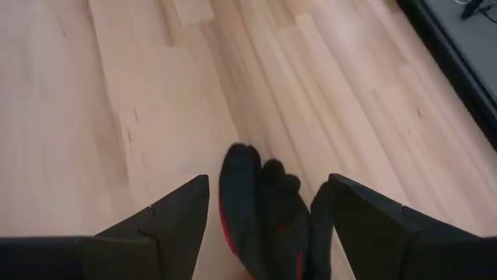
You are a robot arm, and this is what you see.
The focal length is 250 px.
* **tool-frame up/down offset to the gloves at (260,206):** down 60 mm
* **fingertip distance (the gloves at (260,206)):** 91 mm
